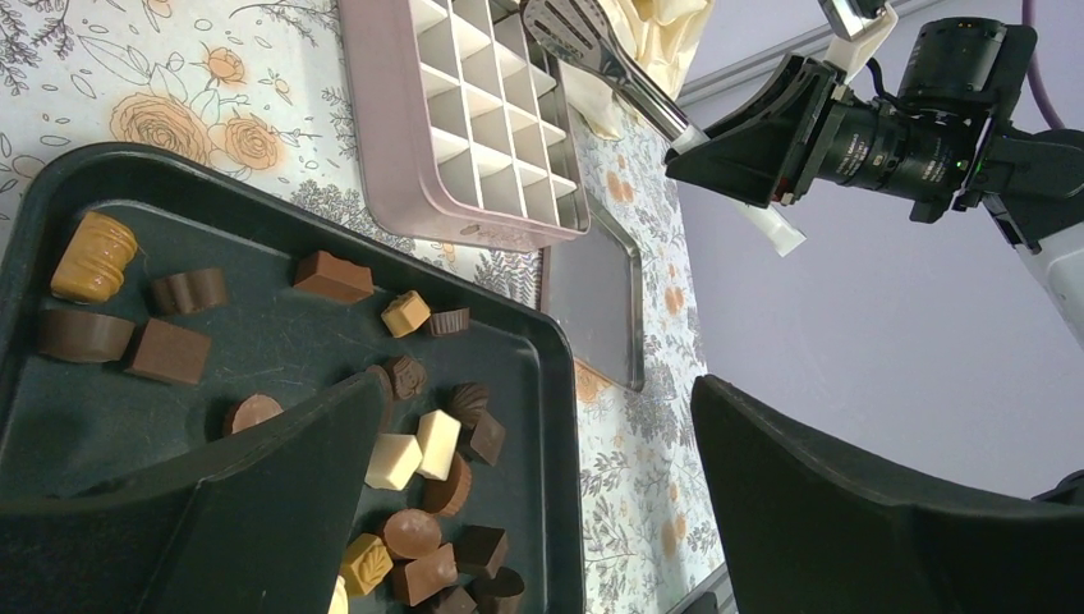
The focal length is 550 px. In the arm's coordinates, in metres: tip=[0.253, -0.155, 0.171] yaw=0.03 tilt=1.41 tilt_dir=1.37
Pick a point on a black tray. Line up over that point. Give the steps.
Black tray: pixel (100, 422)
Where the gripper would land: (227, 443)
Error right in the picture ≈ -0.047 m
Error up in the picture ≈ 0.000 m
Picture right, in the arm's axes = (cos(yaw), sin(yaw)) = (cos(0.03), sin(0.03)) = (1.000, 0.030)
Picture up, in the arm's axes = (-sin(yaw), cos(yaw)) = (-0.030, 1.000)
Move = error right * picture right + error up * picture up = -0.047 * (1.000, 0.030) + 0.000 * (-0.030, 1.000) = (-0.047, -0.001) m
Goal = tip + move = (0.253, -0.155) + (-0.047, -0.001) = (0.206, -0.156) m
Distance to move = sqrt((-0.047)^2 + (-0.001)^2) = 0.047 m
Lined up before the move (within 0.02 m)? 0.047 >= 0.02, so no
